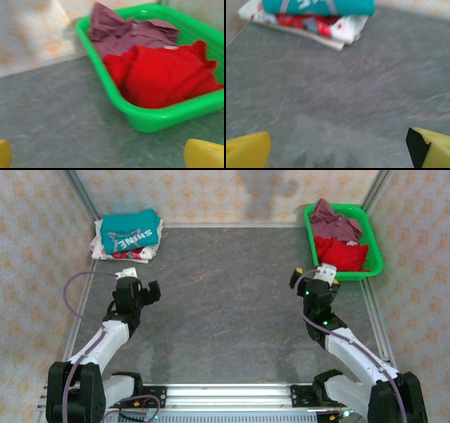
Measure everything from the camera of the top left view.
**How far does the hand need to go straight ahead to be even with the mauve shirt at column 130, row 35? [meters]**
0.428

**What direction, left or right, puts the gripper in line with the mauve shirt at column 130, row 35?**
right

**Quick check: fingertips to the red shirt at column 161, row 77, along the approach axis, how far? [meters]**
0.178

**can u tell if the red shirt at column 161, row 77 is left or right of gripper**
right

